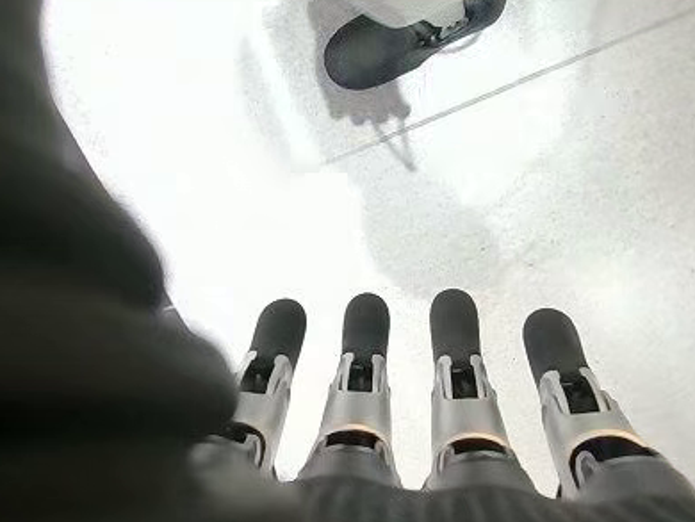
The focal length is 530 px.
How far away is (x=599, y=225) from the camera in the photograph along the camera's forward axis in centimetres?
53.6

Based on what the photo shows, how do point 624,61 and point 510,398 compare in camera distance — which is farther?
point 510,398

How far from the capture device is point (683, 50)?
482mm

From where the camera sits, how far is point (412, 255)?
0.575 meters

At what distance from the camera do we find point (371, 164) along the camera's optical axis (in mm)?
553

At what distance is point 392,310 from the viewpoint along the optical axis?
0.595 metres

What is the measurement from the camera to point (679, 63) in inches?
19.09

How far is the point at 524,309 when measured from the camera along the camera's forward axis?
57.5cm

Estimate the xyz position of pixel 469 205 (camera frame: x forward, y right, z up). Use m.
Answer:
(0.552, 0.126, 0.056)

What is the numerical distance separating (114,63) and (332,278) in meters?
0.307

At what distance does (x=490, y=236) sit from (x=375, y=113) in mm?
172

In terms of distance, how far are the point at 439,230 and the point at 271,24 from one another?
25.6cm

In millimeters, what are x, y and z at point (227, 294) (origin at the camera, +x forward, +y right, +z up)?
(615, -139, -40)

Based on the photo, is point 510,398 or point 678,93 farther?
point 510,398

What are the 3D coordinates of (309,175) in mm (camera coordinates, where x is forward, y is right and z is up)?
(565, -40, 88)

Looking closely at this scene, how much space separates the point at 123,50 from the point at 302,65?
0.179 meters

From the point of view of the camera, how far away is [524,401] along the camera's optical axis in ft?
1.988

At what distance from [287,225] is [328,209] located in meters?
0.049

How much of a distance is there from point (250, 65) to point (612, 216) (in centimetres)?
38.7

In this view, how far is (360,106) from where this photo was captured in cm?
53.7
